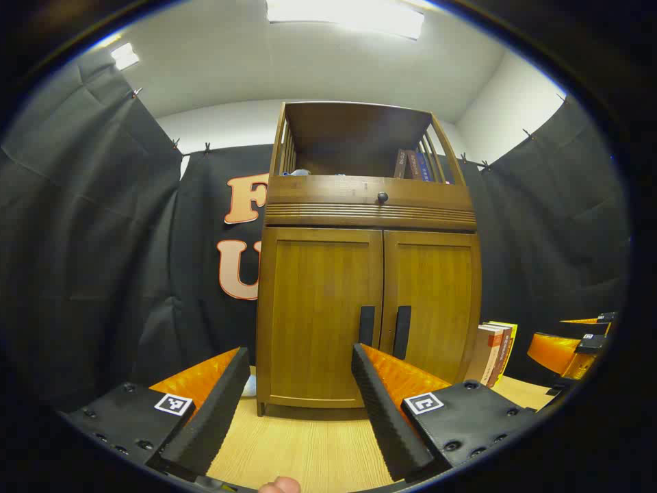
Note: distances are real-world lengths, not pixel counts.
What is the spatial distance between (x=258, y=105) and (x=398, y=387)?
9.385 ft

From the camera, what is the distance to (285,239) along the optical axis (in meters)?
0.512

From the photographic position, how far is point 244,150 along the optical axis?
1164 millimetres

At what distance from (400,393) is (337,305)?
0.408 metres

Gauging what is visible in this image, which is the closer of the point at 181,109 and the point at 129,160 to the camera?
the point at 129,160

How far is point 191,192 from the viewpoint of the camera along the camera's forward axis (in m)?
1.031

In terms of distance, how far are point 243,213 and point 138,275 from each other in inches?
24.50

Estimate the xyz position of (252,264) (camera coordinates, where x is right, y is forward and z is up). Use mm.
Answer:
(-351, 963, -95)

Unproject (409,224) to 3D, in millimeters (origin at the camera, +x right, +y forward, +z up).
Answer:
(207, 528, 62)

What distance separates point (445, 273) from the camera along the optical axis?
0.512 m

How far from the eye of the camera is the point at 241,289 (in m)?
0.939

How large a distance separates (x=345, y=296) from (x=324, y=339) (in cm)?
12.7

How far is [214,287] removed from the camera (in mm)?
956

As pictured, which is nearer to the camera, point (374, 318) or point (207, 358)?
point (374, 318)

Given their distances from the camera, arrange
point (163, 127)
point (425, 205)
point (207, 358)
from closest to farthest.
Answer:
1. point (425, 205)
2. point (207, 358)
3. point (163, 127)

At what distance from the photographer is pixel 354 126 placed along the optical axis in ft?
2.603

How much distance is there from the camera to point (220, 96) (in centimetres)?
178.5

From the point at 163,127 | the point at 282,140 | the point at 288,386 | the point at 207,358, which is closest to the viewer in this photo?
the point at 288,386

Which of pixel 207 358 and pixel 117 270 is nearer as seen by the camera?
pixel 117 270

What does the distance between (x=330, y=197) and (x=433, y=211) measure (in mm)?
281

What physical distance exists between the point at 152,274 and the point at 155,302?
0.157 metres

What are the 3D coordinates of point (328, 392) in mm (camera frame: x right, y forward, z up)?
(14, 440, -418)

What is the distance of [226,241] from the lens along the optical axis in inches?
38.89
